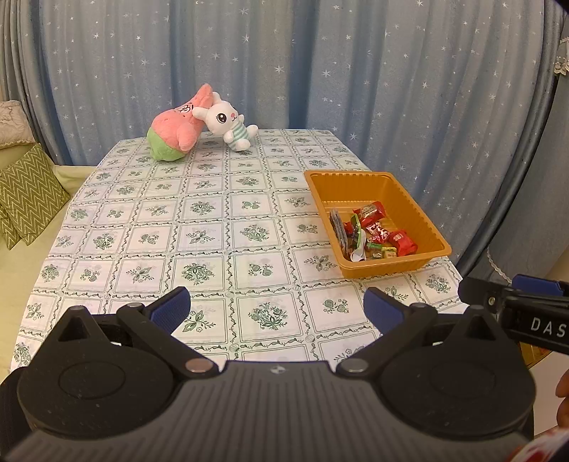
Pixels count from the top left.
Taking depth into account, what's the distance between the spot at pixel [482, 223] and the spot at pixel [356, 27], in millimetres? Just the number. 1123
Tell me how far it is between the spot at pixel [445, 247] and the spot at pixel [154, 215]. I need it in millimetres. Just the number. 560
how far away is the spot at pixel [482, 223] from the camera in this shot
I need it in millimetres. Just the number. 1097
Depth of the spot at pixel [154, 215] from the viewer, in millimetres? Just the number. 513
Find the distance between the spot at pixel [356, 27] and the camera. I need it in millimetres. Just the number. 710
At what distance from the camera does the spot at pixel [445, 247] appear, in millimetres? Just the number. 387
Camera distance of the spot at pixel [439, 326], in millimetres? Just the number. 77
